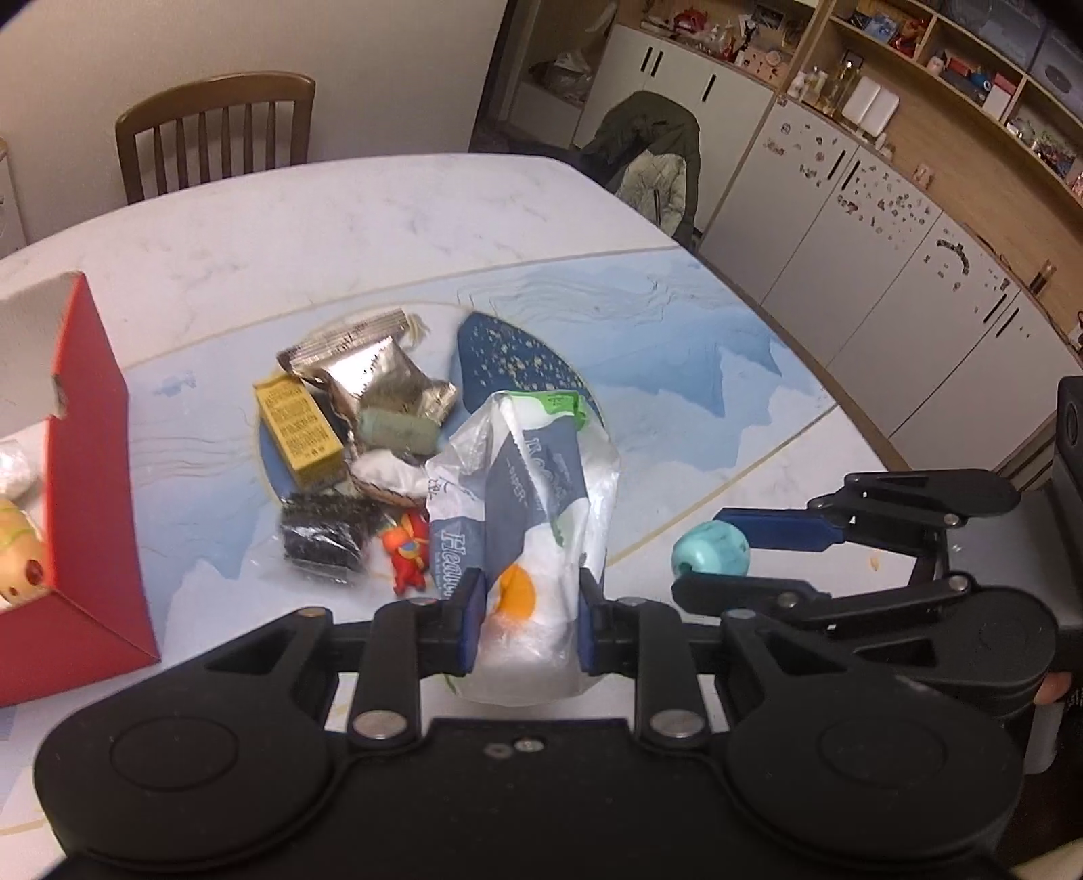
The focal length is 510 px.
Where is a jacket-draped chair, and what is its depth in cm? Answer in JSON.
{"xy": [653, 162], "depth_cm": 124.1}
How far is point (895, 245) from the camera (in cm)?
134.8
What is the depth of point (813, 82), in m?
1.361
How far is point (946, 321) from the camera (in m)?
1.293
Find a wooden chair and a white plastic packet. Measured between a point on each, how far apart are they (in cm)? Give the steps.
Wooden chair: at (216, 93), depth ≈ 65.8 cm
White plastic packet: at (534, 501), depth ≈ 14.8 cm
Offset across the image ≈ 98.4 cm
Depth offset = 65.8 - 14.8 = 51.0 cm
Straight-line distance = sqrt(offset across the image^2 + depth offset^2) = sqrt(98.4^2 + 51.0^2) = 110.8 cm
